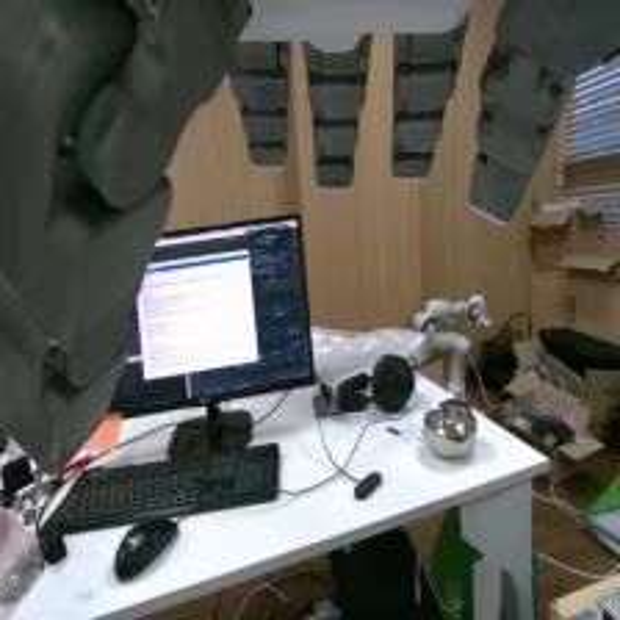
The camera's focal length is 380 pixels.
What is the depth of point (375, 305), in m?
2.726
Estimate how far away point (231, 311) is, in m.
0.936
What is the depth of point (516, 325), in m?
3.219
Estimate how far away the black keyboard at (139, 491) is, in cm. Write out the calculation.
True size ≈ 44.1 cm
Edges: (61, 504), (277, 469)
Size in pixels = √((277 − 61)² + (504 − 469)²) = 219 px
Distance = focal length × true size ÷ size in pixels = 380 × 44.1 ÷ 219 = 76.5 cm
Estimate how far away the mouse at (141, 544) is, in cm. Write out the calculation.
True size ≈ 5.5 cm
Edges: (129, 532), (154, 557)
Size in pixels = √((154 − 129)² + (557 − 532)²) = 35 px
Distance = focal length × true size ÷ size in pixels = 380 × 5.5 ÷ 35 = 59.7 cm
